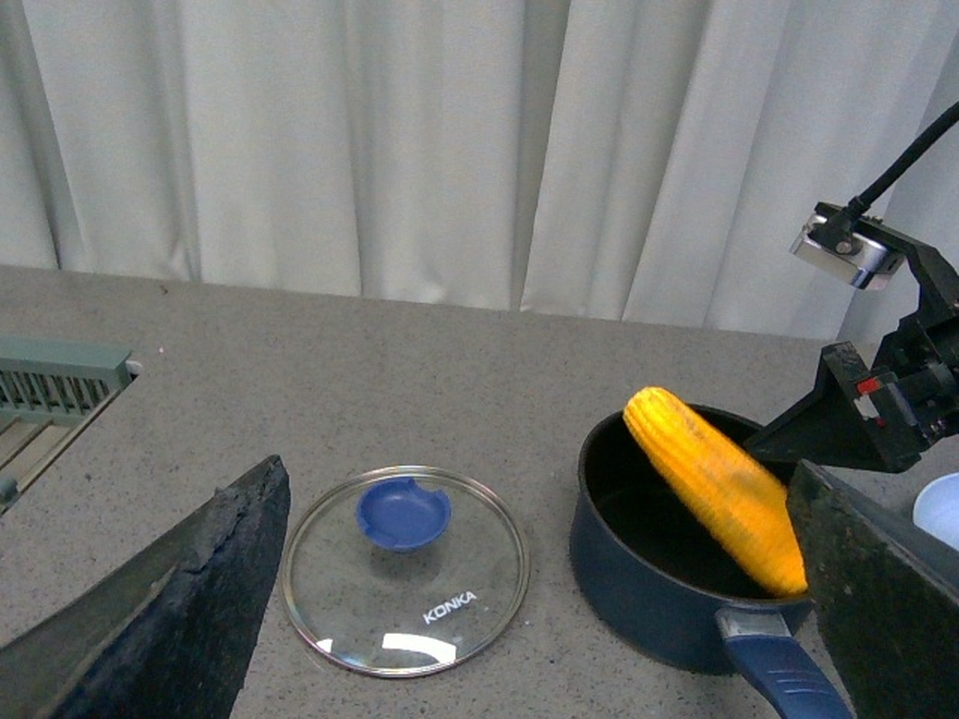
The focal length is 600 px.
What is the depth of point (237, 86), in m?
0.62
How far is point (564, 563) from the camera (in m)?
0.43
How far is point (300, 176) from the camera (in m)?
0.66
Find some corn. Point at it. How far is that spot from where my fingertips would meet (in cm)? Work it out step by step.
Where the fingertips would meet: pixel (539, 478), depth ≈ 10.2 cm
Corn: pixel (737, 501), depth ≈ 33.7 cm
Forward = object depth - fingertip depth = 33.7 - 10.2 = 23.5 cm
Right of the fingertips ≈ 13.6 cm
Down from the fingertips ≈ 5.6 cm
Straight-line distance = √(forward² + right² + down²) = √(23.5² + 13.6² + 5.6²) = 27.7 cm
